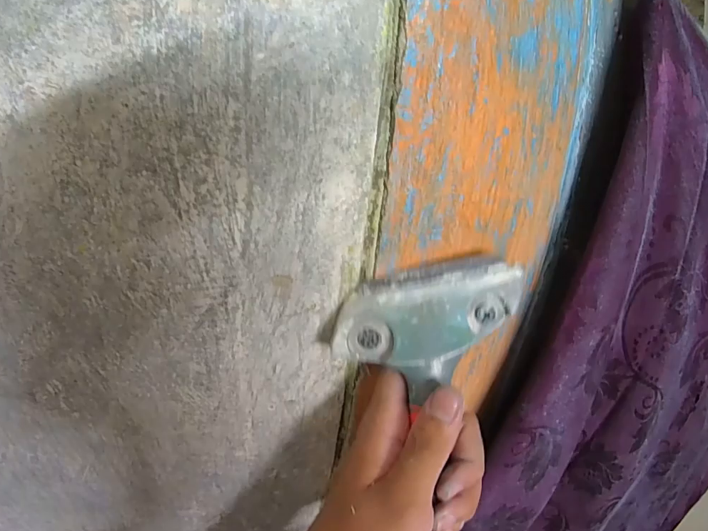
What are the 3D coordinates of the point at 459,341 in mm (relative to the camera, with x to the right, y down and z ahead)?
(53, 36, 212)

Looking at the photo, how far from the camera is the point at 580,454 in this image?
37.2 centimetres

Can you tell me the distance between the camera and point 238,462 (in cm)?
24.8

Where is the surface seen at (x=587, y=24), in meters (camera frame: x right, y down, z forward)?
(0.138, -0.144, 0.201)

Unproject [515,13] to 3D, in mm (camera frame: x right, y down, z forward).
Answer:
(84, -128, 183)

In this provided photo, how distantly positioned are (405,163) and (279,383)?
0.437ft

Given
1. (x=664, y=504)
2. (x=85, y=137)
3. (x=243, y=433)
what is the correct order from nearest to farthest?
(x=85, y=137) → (x=243, y=433) → (x=664, y=504)

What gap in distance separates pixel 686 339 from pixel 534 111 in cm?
24.5

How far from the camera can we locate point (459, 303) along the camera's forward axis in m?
0.22

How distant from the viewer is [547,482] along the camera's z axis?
29.1cm

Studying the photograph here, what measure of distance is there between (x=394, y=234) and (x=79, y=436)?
0.21m

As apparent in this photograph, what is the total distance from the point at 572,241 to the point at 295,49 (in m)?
0.21

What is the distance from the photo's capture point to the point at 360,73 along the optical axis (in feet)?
0.58

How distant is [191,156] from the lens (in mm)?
167

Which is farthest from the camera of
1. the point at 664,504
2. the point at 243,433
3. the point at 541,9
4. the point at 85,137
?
the point at 664,504

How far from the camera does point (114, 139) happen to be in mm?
152

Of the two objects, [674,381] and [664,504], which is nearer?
[674,381]

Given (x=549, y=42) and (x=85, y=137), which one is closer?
(x=85, y=137)

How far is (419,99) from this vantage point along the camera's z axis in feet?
0.62

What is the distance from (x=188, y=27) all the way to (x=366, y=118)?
8.3 cm

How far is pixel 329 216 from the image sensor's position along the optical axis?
7.84 inches

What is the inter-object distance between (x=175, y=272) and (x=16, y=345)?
0.10 metres

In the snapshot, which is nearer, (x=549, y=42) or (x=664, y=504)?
(x=549, y=42)
